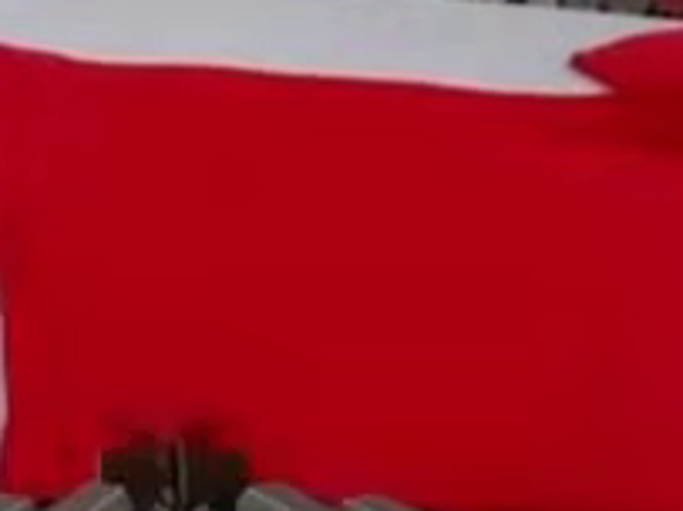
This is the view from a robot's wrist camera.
what's the real distance point x=617, y=136 to the T-shirt near x=640, y=334
Measure in cm.
15.0 cm
What's the camera's distance to the T-shirt near x=640, y=334? Measure in cm.
41.4 cm
How far off is point x=486, y=105 from whoever took this picture? Measure in cm.
52.3 cm
Which is closer to where the photo was taken from, point x=398, y=55 or point x=667, y=479?
Point x=667, y=479
Please determine whether point x=227, y=38 is closer to the camera than point x=610, y=253. Write 1 for yes and 0 for no.
0
what's the real distance point x=667, y=479 to point x=398, y=55
Measure in cm.
27.8 cm
